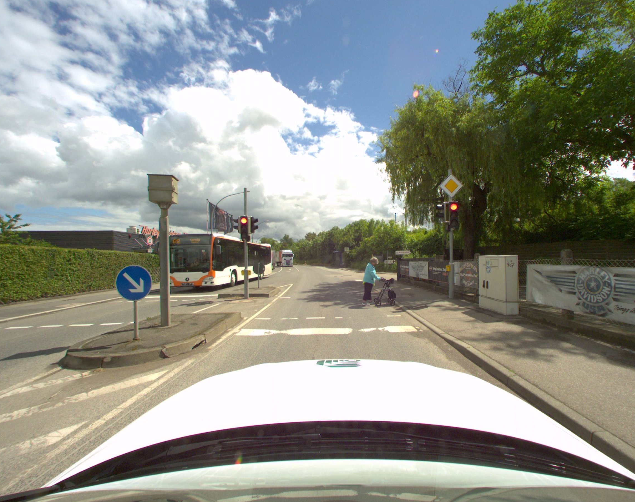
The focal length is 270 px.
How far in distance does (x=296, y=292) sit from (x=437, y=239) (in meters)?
27.7

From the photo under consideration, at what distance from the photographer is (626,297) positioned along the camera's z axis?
11.8 ft

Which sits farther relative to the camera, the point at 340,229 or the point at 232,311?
the point at 340,229

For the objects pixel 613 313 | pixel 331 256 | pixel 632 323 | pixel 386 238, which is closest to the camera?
pixel 632 323

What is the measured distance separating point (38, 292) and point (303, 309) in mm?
10704

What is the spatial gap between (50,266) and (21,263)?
1059 mm

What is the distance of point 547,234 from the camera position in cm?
1694

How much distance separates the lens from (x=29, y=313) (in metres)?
8.77

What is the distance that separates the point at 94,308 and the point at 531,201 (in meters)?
20.5

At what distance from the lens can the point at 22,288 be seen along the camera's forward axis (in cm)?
1052

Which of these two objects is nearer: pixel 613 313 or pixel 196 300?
pixel 613 313

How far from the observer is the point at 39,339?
5.83m

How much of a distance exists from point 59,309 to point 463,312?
12542mm

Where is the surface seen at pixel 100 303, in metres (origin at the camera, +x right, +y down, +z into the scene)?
(-8.21, 1.99, 10.80)

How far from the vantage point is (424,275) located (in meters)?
12.2

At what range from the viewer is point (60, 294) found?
12.0 meters

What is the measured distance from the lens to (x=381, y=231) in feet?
115

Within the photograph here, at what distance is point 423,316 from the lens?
20.9 feet

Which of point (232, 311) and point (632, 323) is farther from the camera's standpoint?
point (232, 311)

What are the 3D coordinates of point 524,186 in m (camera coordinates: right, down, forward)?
(11.10, -3.43, 13.76)

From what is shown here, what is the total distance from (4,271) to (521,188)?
73.4ft

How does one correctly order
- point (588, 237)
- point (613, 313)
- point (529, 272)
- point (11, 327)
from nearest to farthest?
point (613, 313), point (529, 272), point (11, 327), point (588, 237)

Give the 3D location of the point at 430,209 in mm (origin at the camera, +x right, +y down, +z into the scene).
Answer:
(7710, -2757, 17757)
